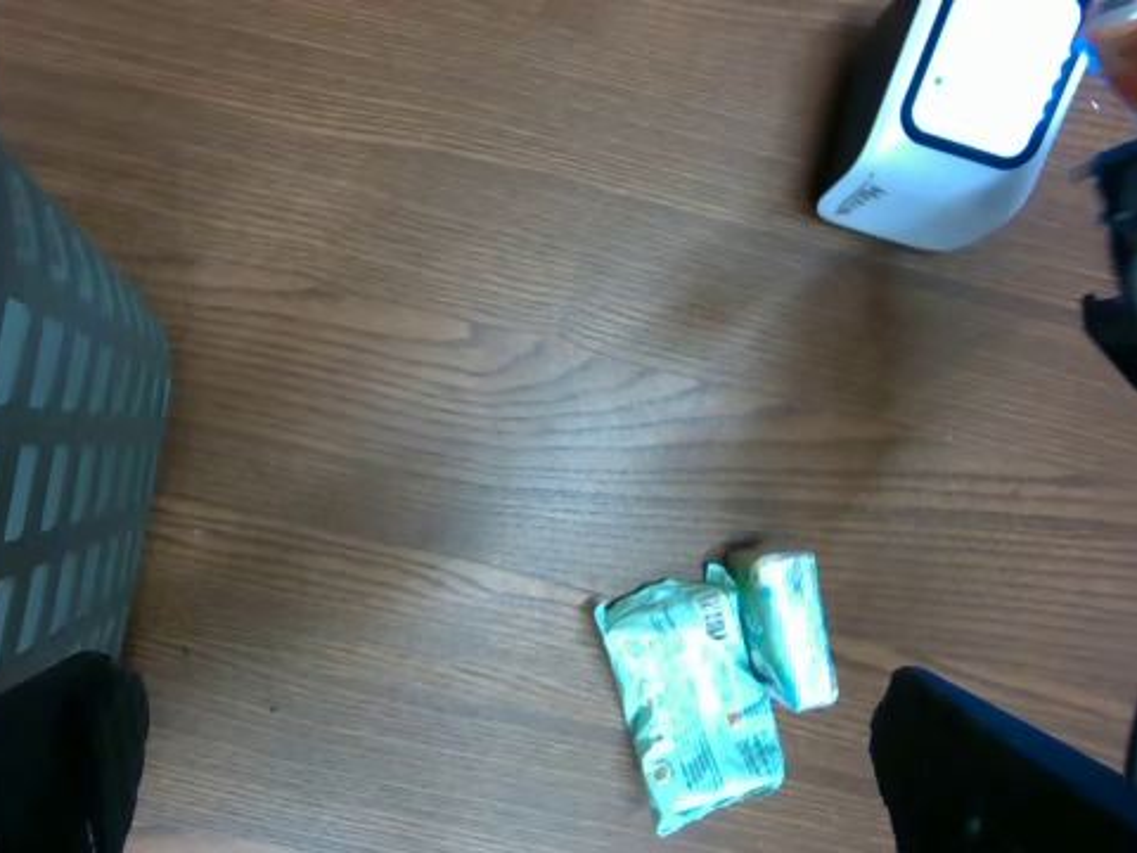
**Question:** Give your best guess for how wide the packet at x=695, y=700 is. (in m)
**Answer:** About 0.07 m

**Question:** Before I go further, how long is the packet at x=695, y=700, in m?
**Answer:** About 0.11 m

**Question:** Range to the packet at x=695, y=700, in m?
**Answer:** About 0.39 m

